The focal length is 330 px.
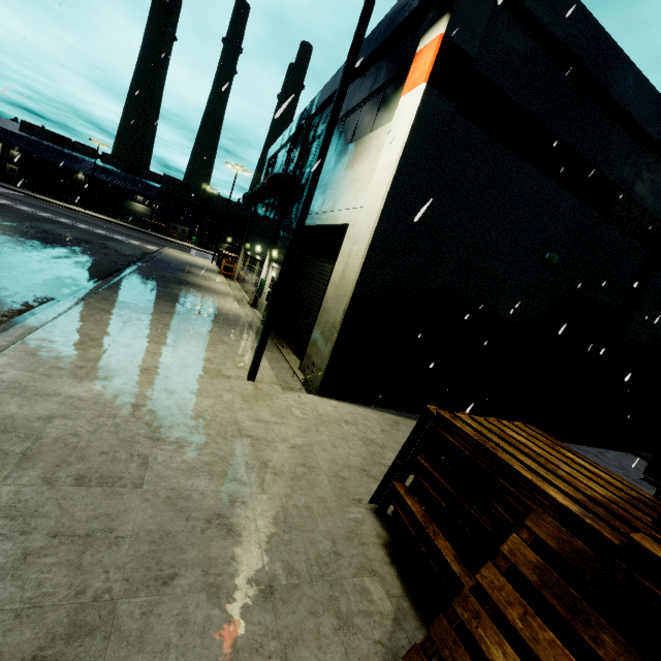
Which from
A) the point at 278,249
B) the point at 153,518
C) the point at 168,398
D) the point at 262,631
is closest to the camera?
the point at 262,631

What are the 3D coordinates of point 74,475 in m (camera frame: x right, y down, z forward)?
(-2.78, 1.58, 3.60)

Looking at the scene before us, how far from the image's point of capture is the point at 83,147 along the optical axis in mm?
60906

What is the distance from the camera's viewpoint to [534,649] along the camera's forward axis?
2.24m

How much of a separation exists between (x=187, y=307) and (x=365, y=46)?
11.1 meters

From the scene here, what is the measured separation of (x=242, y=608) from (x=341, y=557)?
1.26 m

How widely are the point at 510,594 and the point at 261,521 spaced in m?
2.57

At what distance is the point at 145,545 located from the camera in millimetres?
3109

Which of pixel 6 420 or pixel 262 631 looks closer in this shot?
pixel 262 631

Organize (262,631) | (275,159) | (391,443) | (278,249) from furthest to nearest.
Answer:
(275,159), (278,249), (391,443), (262,631)

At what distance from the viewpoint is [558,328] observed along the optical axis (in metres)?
11.2

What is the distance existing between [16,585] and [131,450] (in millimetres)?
1817

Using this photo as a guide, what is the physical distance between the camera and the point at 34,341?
6.15 meters

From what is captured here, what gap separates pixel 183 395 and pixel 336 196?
26.1 ft

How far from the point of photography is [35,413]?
4.32 meters

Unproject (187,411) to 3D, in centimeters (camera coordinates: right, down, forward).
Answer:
(-242, 137, 559)

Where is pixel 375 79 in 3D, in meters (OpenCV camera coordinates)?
(1.40, -7.85, 10.32)

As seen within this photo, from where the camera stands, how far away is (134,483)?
12.3 feet

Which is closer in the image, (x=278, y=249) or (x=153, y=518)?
(x=153, y=518)

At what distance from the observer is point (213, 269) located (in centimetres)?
2977

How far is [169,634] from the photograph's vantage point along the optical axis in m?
2.51

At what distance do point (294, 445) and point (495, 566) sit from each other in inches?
141

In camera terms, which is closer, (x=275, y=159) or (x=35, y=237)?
(x=35, y=237)
